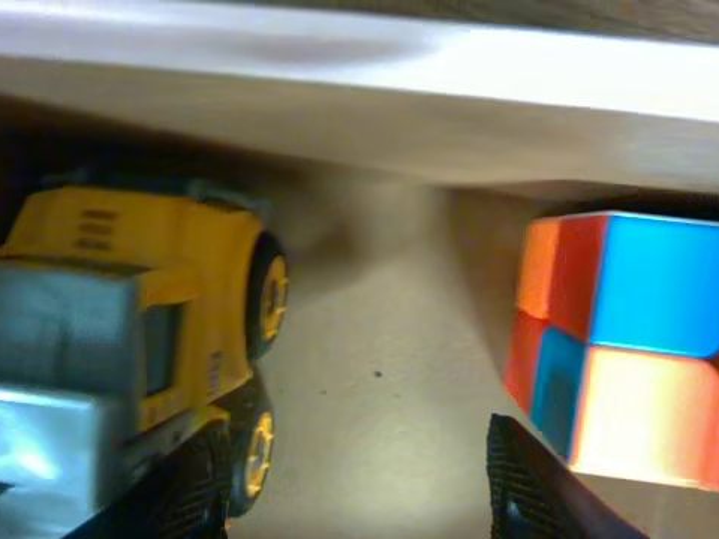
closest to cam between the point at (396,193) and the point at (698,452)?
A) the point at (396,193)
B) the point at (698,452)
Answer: B)
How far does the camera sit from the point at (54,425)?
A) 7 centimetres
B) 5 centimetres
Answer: A)
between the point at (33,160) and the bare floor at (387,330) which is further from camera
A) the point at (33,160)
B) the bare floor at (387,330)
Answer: B)
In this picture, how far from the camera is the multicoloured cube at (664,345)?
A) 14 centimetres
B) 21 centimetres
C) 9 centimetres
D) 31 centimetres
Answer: C)
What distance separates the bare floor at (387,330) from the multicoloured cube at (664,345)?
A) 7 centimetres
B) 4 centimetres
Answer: A)
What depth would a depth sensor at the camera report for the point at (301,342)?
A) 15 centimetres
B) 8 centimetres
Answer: A)
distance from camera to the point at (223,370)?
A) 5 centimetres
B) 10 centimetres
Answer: B)
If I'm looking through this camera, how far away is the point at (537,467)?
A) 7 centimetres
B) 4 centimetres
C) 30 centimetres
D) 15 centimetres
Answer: A)
